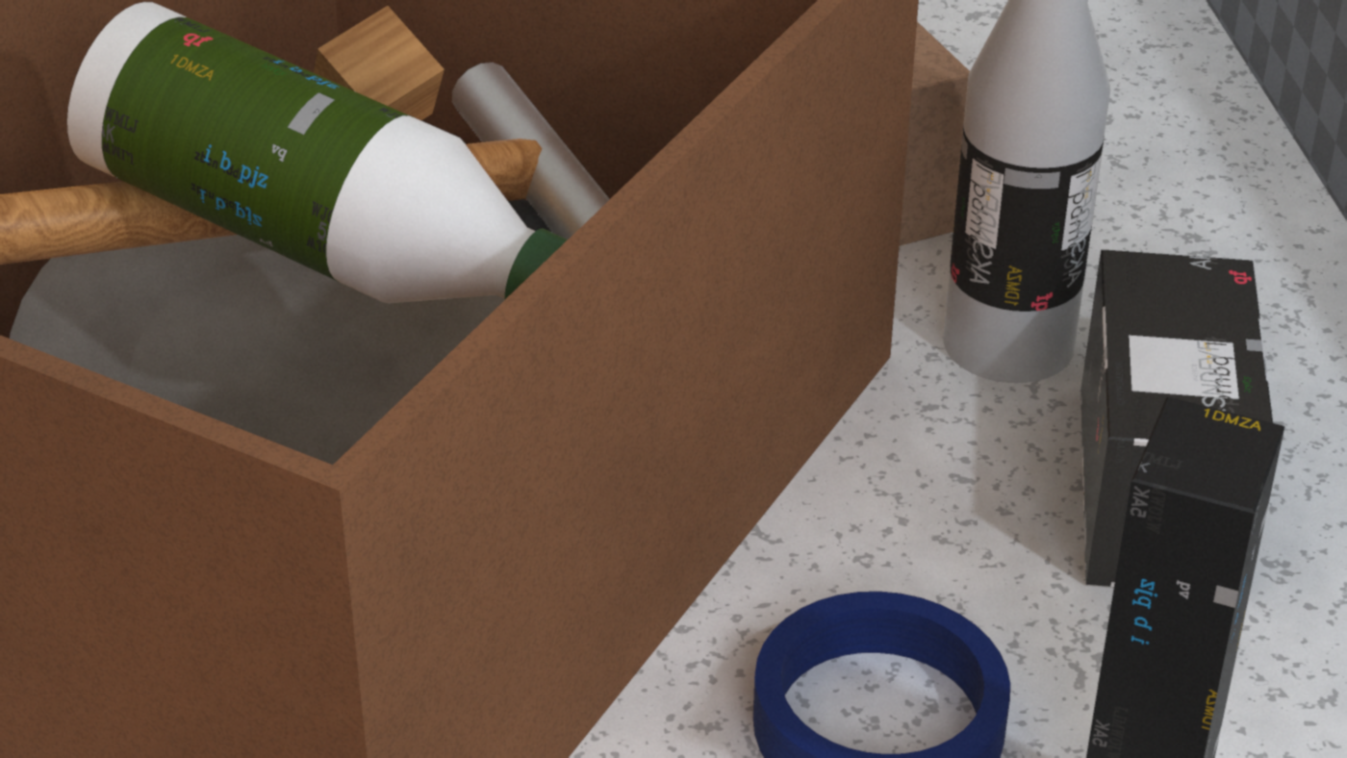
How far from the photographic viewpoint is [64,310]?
934mm

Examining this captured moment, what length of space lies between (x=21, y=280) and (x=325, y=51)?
6.88 inches

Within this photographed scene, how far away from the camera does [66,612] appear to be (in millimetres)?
796

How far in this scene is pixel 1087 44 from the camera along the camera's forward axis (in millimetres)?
995

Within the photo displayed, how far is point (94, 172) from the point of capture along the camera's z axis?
101.7cm

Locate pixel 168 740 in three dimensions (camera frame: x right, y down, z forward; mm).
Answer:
(-169, 121, 808)

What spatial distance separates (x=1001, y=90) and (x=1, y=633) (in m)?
0.455

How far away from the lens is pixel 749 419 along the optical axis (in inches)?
37.88

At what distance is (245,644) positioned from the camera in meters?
0.754

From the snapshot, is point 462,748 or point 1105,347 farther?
point 1105,347

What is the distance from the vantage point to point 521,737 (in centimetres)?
85.7

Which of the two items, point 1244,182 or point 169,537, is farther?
point 1244,182

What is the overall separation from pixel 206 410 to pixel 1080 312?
1.387 feet

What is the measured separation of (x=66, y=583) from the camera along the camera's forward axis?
786 millimetres

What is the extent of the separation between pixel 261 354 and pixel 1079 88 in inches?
13.81

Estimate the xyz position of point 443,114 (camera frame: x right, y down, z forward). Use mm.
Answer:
(-109, -125, 1143)
